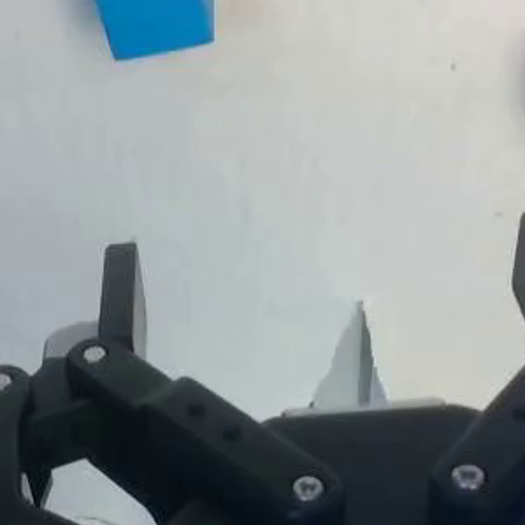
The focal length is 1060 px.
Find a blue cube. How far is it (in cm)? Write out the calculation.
Pixel: (153, 2)
Endpoints: (99, 9), (213, 9)
Size in the image = 213 - 99 = 114 px
True size: about 5.4 cm
Distance = focal length * true size / size in the image = 1060 * 5.4 / 114 = 50.2 cm
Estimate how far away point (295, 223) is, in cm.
64.7
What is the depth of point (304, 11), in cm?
55.1
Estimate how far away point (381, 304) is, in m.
0.692
